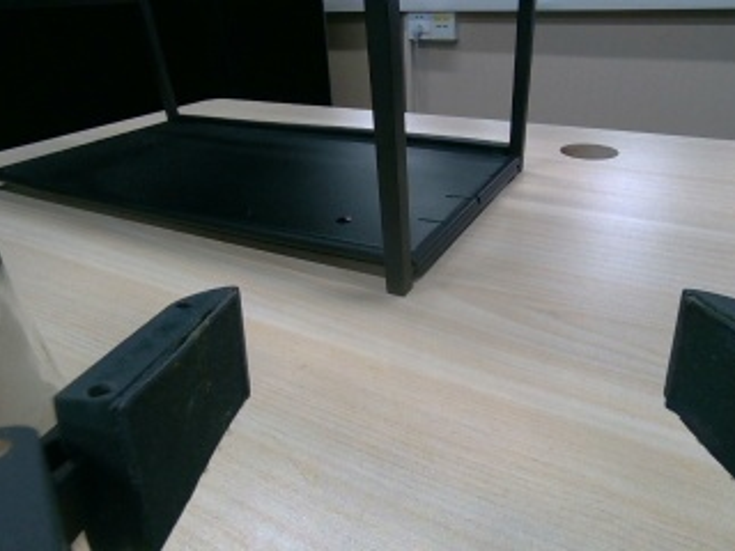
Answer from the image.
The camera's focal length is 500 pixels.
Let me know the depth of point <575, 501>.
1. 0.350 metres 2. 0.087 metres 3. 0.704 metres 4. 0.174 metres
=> 4.
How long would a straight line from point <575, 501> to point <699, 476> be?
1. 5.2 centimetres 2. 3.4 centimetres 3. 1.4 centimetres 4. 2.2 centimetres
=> 1.
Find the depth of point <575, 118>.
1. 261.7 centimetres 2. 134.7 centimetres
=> 2.
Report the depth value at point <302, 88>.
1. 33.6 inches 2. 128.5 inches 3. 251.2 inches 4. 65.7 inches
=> 4.
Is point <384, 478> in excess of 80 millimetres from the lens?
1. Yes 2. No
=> 1.
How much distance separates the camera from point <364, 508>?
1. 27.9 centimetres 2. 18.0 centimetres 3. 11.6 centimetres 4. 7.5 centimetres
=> 2.
